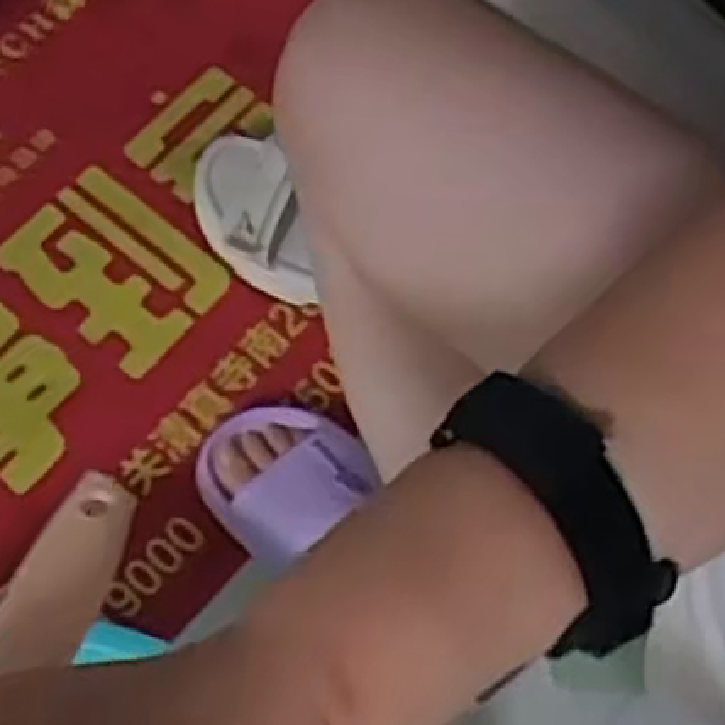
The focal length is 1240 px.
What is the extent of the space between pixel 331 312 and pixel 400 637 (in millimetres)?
318

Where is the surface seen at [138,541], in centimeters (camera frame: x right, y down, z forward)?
(-16.0, 12.7, 88.1)

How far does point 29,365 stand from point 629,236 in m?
0.56

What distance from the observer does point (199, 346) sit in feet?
3.12

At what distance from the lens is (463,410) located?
13.26 inches

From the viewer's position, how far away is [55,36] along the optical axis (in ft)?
3.45

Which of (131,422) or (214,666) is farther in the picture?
(131,422)

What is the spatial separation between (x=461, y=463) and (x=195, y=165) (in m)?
0.72

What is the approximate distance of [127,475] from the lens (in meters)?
0.91

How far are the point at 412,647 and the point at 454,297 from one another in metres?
0.25

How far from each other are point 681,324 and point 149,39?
2.717ft

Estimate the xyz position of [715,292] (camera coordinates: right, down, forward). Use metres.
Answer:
(0.091, -0.018, 0.323)

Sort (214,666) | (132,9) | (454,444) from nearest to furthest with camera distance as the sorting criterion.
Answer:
1. (214,666)
2. (454,444)
3. (132,9)

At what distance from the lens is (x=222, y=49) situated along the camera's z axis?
1.06m

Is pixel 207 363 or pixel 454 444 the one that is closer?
pixel 454 444

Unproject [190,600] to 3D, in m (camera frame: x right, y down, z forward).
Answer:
(-0.121, 0.166, 0.870)

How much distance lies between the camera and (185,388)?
94.0 cm

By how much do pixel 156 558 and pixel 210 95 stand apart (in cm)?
40.5

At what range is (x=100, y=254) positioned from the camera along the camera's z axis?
38.11 inches

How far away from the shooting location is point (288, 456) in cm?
87.5

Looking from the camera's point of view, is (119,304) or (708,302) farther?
(119,304)

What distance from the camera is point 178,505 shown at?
89.2cm

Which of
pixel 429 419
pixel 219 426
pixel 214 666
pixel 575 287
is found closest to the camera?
pixel 214 666
